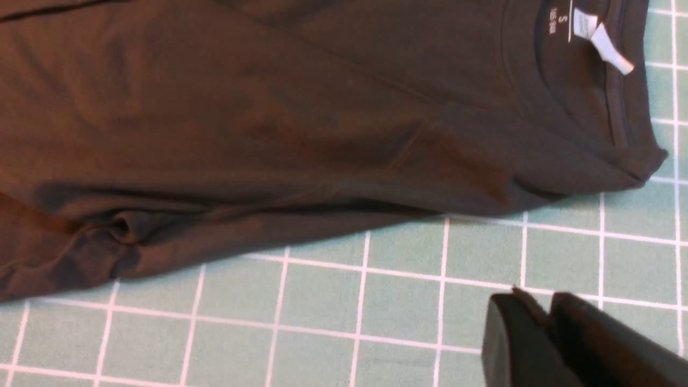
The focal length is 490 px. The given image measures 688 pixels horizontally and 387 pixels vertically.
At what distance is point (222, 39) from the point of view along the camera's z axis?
12.68 inches

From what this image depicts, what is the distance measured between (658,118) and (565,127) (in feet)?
0.216

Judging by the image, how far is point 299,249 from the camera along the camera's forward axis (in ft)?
0.982

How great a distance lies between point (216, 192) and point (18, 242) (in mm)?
120

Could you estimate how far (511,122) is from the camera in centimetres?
31.4

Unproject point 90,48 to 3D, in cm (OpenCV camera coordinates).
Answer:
(-17.1, -10.0, 31.8)

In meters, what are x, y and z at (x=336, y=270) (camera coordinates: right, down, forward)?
(-0.010, 0.042, 0.297)

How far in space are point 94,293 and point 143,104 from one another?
0.393 feet

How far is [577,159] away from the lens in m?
0.300

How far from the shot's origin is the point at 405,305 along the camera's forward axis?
294 mm

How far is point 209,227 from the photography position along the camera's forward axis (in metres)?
0.296

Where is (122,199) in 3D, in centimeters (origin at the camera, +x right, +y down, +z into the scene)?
(-13.7, -0.2, 29.2)

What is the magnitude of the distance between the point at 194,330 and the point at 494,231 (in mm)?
191

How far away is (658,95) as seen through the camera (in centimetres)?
32.9

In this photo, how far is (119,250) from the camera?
0.949 ft

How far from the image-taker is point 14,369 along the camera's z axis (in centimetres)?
28.0

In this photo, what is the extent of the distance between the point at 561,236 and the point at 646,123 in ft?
0.307

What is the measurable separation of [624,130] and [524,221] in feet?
0.292
